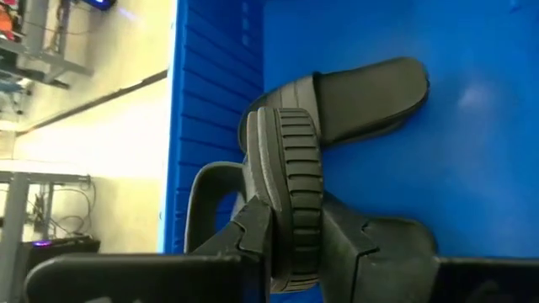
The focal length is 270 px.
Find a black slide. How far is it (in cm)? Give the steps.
Position in the image: (360, 101)
Opposite edges: (327, 74), (339, 142)
Size in the image = √((339 − 327)² + (142 − 74)²) = 69 px
True size ≈ 9.4 cm
Distance from the camera = focal length × true size ÷ size in the image = 270 × 9.4 ÷ 69 = 36.8 cm
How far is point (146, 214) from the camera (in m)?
2.107
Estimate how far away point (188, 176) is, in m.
0.350
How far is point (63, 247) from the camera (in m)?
2.274
